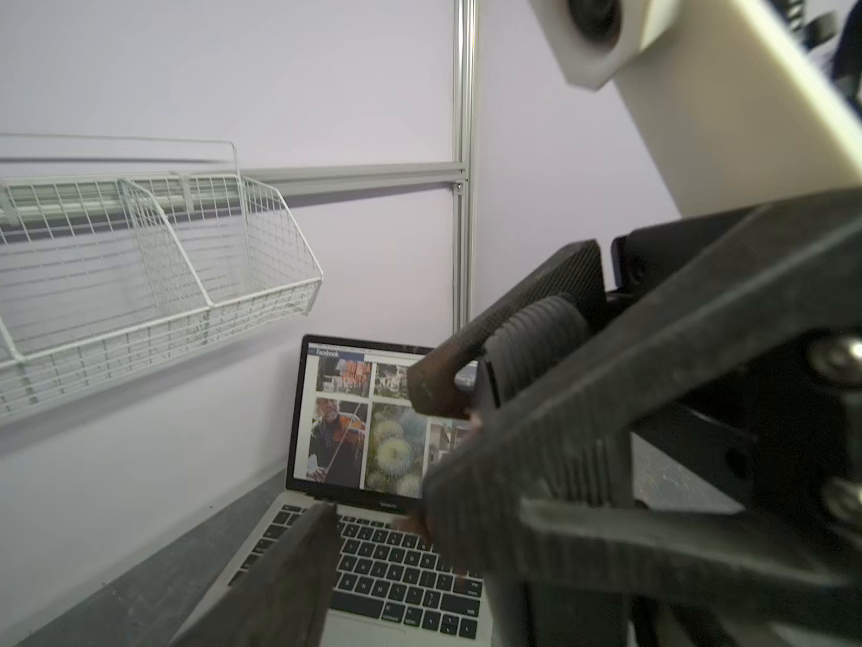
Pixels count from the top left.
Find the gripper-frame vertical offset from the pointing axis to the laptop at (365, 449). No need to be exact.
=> down 29 cm
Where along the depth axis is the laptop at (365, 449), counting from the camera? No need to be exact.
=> roughly 50 cm
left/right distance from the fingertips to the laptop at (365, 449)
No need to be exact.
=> left 14 cm
